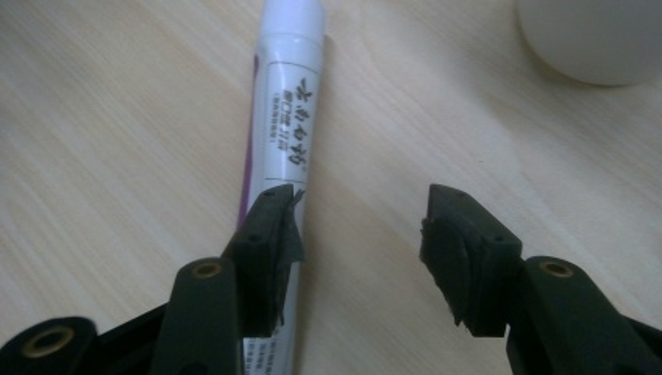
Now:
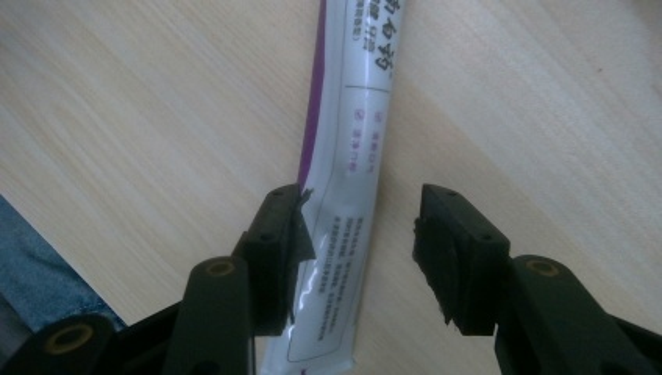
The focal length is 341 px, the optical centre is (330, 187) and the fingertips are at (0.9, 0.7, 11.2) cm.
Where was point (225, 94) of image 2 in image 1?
[170, 187]
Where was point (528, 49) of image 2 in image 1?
[423, 146]
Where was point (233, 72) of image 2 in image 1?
[179, 168]
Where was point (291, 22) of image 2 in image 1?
[230, 127]
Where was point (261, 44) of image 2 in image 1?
[204, 145]
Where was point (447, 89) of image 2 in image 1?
[362, 180]
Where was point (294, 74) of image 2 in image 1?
[231, 169]
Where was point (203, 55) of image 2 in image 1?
[153, 154]
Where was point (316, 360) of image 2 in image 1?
out of view
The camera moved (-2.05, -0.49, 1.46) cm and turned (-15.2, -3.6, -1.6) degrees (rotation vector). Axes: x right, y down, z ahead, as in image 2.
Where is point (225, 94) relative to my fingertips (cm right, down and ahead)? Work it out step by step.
Match in image 1: (170, 187)
Lens distortion: small
Without the rotation = (170, 187) rotated by (15.2, 3.6, 1.6) degrees = (191, 91)
Shift in x = 191 - 225 = -34 px
Pixels from centre = 191 - 330 = -139 px
Depth = (focal length * move right - pixels from centre * move ahead) / shift = (341 * (-2.05) - (-139) * 1.46) / (-34) = (-699.05 - (-202.94)) / (-34) = -496.11 / (-34) = 14.6 cm
Right of the camera = (x - centre x) * depth / focal length = (225 - 330) * 14.6 / 341 = -4.5 cm
Down from the camera = (y - centre y) * depth / focal length = (94 - 187) * 14.6 / 341 = -4.0 cm
From the fingertips = (right, down, depth) - fingertips = (-4.5, -4.0, 14.6) - (0.9, 0.7, 11.2) = (-5.4, -4.7, 3.4) cm
Between the fingers? no
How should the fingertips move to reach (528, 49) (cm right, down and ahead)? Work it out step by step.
Match in image 1: (423, 146)
Lens distortion: small
Without the rotation = (423, 146) rotated by (15.2, 3.6, 1.6) degrees = (457, 50)
Shift in x = 457 - 528 = -71 px
Pixels from centre = 457 - 330 = 127 px
Depth = (focal length * move right - pixels from centre * move ahead) / shift = (341 * (-2.05) - 127 * 1.46) / (-71) = (-699.05 - 185.42) / (-71) = -884.47 / (-71) = 12.5 cm
Right of the camera = (x - centre x) * depth / focal length = (528 - 330) * 12.5 / 341 = 7.3 cm
Down from the camera = (y - centre y) * depth / focal length = (49 - 187) * 12.5 / 341 = -5.1 cm
From the fingertips = (right, down, depth) - fingertips = (7.3, -5.1, 12.5) - (0.9, 0.7, 11.2) = (6.4, -5.8, 1.3) cm
Between the fingers? no
